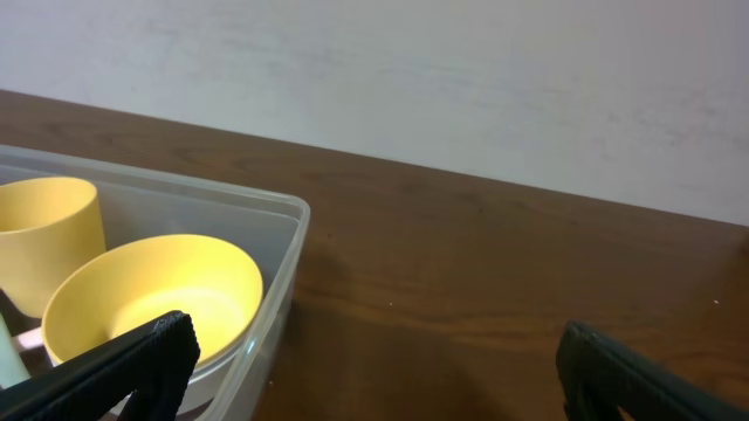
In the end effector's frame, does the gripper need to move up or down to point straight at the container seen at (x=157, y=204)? For pointing at the container seen at (x=157, y=204), the required vertical shift in the gripper frame is down.
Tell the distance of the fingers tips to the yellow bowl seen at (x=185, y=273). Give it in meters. roughly 0.235 m
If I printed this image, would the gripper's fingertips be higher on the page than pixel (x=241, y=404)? Yes.
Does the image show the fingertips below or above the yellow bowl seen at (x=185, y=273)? The fingertips appear below the yellow bowl seen at (x=185, y=273) in the image.
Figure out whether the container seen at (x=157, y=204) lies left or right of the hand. left
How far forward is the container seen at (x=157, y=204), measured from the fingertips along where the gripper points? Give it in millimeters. Close to 190 mm.
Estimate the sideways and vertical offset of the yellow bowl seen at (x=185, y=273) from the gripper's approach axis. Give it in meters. Move 0.140 m to the left and 0.090 m down.
